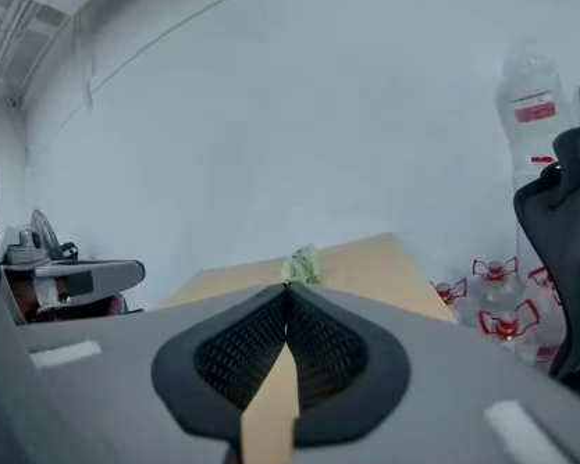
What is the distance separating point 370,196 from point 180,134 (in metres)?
0.993

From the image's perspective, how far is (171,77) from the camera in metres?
0.843

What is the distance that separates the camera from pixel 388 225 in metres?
0.882

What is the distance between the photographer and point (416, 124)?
28.28 inches

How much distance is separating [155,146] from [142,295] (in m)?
1.082

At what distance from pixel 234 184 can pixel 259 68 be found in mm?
560

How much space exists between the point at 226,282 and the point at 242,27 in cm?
123.0

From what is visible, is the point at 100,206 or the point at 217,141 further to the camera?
the point at 100,206

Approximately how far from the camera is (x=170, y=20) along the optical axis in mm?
726

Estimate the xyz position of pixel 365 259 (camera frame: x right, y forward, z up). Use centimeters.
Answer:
(27.2, 75.8, -10.5)

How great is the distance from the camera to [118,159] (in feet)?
3.536

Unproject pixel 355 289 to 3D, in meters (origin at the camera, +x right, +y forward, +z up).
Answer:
(0.191, 0.618, -0.174)

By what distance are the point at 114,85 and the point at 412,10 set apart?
1.812 meters

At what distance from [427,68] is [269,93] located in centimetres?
71.9

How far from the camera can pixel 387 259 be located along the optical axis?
701 millimetres

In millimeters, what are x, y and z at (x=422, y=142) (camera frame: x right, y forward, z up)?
(560, 738, 351)

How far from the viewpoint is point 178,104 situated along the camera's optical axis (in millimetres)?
887

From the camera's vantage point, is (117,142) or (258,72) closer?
(258,72)

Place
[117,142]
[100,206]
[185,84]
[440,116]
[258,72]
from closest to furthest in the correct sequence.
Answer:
[440,116], [258,72], [185,84], [117,142], [100,206]

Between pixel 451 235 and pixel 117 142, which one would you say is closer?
pixel 451 235

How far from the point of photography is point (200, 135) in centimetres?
91.7

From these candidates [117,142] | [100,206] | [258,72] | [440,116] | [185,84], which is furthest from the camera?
[100,206]

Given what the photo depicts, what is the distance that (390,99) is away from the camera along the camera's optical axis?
706 millimetres
